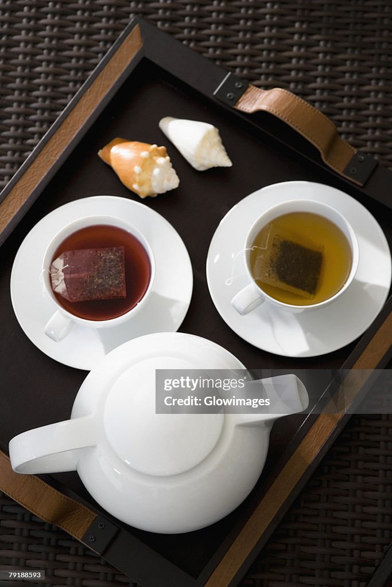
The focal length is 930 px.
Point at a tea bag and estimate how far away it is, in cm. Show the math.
Pixel: (288, 262)
Opposite edges: (263, 243), (318, 284)
Size in the image = sqrt((318 - 263)**2 + (284 - 243)**2) = 69 px
Physical size ~ 5.7 cm
Depth = focal length * physical size / size in the image = 930 * 5.7 / 69 = 76.8 cm
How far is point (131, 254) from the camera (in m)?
0.780
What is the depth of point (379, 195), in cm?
79.6
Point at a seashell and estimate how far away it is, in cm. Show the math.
Pixel: (140, 166)
Opposite edges: (103, 147), (177, 186)
Size in the image = sqrt((177 - 103)**2 + (186 - 147)**2) = 84 px
Physical size ~ 7.2 cm
Depth = focal length * physical size / size in the image = 930 * 7.2 / 84 = 79.7 cm
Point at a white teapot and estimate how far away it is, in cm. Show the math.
Pixel: (155, 443)
Opposite edges: (11, 441), (301, 410)
Size in the image = sqrt((301 - 11)**2 + (441 - 410)**2) = 292 px
Physical size ~ 20.8 cm
Depth = focal length * physical size / size in the image = 930 * 20.8 / 292 = 66.2 cm
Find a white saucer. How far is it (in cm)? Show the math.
Pixel: (143, 322)
Opposite edges: (14, 310), (189, 257)
Size in the image = sqrt((189 - 14)**2 + (310 - 257)**2) = 183 px
Physical size ~ 15.4 cm
Depth = focal length * physical size / size in the image = 930 * 15.4 / 183 = 78.3 cm
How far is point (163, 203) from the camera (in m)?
0.820
